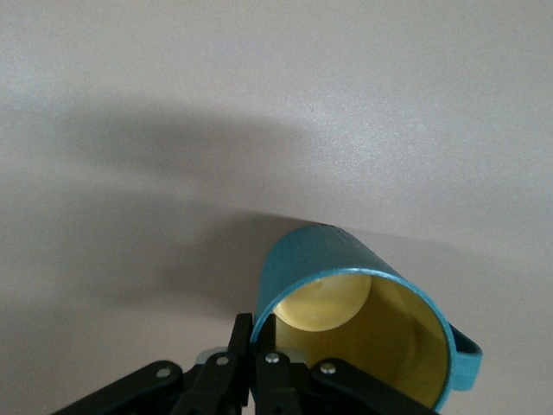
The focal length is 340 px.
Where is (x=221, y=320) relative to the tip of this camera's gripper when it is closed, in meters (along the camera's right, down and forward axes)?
(-0.029, 0.018, 0.068)

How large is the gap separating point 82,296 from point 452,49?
285mm

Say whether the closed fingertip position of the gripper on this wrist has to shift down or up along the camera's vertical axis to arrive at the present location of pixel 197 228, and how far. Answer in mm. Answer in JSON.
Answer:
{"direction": "up", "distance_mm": 47}

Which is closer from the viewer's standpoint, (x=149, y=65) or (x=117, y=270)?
(x=149, y=65)

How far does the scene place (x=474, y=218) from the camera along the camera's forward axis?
0.218m

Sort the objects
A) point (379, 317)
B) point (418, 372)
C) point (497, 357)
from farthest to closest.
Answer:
point (497, 357)
point (379, 317)
point (418, 372)

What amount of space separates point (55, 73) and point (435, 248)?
0.262m

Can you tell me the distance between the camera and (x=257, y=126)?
0.672 ft

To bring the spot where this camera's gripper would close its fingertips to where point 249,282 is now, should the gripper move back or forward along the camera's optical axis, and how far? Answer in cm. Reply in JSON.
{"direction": "forward", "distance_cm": 6.2}

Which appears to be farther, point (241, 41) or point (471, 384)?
point (241, 41)

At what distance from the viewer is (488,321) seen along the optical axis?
0.766 ft

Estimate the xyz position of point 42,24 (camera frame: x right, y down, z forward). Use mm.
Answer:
(-137, -107, 192)

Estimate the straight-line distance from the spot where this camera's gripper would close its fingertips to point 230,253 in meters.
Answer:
0.069

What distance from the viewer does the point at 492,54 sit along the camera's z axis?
197 millimetres

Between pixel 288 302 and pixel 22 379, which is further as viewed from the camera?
pixel 22 379

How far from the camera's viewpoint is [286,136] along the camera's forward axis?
206mm

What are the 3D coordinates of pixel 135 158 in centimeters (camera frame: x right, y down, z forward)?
(-9.0, -3.1, 20.8)

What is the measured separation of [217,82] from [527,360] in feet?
0.946

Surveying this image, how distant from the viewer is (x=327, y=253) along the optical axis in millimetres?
149

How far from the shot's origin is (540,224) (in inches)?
8.62

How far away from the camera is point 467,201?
0.707ft

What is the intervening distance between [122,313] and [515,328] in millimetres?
276

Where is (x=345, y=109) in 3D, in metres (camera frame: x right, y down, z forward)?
(0.040, -0.061, 0.203)

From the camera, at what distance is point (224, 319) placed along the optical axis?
0.231 meters

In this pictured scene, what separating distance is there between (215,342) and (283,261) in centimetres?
11.0

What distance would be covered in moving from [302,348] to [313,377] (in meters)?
0.101

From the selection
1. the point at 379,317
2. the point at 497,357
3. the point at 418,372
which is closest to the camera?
the point at 418,372
